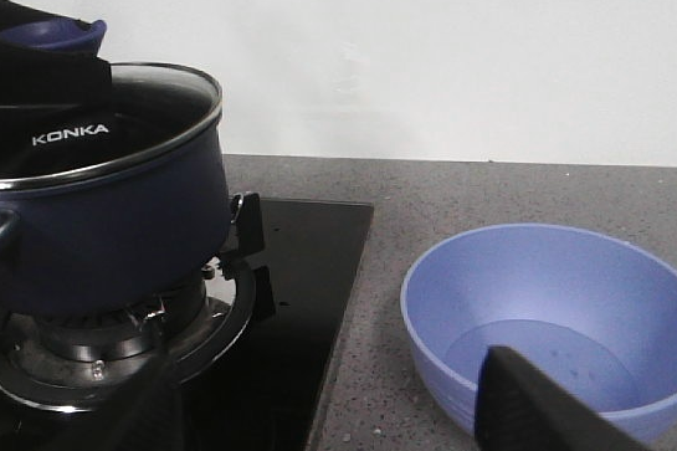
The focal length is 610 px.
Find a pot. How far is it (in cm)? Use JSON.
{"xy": [83, 221], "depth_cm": 29.8}
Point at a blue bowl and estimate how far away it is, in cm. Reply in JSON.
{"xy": [613, 324], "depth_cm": 35.5}
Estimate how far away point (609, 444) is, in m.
0.080
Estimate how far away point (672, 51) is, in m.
0.518
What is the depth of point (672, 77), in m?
0.529
